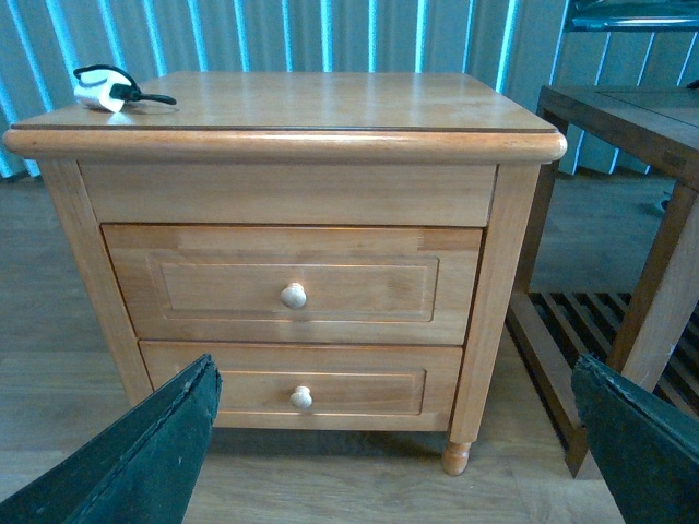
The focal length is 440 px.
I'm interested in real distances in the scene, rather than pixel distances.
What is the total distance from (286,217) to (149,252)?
0.475 feet

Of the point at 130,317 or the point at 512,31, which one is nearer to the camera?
the point at 130,317

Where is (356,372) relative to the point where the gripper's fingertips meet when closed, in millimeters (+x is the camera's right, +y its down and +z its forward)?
(0, 103, 415)

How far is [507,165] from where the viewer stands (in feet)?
1.288

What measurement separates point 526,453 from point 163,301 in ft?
1.914

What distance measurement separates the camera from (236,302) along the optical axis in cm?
46.2

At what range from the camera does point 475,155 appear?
380 millimetres

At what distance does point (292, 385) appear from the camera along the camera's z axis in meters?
0.526

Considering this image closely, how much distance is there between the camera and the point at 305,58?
4.792 feet

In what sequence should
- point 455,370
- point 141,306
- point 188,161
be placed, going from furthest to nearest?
point 455,370 → point 141,306 → point 188,161

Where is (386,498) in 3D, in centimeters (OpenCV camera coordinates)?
(5.1, 32.7, 61.2)

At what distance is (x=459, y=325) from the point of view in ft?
1.586

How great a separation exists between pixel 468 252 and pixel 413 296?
7.3cm

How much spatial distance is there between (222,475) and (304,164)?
49.6 cm

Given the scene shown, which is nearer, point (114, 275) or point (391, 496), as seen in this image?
point (114, 275)

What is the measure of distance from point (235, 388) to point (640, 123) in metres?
0.581

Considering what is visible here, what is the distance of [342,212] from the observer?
1.352 feet

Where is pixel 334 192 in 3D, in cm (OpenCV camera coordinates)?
(-1.4, -6.9, 40.1)

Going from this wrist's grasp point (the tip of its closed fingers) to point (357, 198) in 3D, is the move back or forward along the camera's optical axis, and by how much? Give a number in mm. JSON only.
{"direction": "forward", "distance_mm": 304}

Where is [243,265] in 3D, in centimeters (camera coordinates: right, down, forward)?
(-10.8, -0.1, 43.7)

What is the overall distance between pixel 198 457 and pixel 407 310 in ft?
1.294

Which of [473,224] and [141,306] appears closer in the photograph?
[473,224]

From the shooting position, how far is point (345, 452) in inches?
26.55

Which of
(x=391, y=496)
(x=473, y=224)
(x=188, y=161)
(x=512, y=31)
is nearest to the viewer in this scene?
(x=188, y=161)

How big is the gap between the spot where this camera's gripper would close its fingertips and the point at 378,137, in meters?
0.300

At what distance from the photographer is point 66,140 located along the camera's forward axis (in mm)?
362

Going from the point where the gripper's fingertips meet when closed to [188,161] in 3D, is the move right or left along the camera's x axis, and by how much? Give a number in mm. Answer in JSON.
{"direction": "left", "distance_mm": 149}
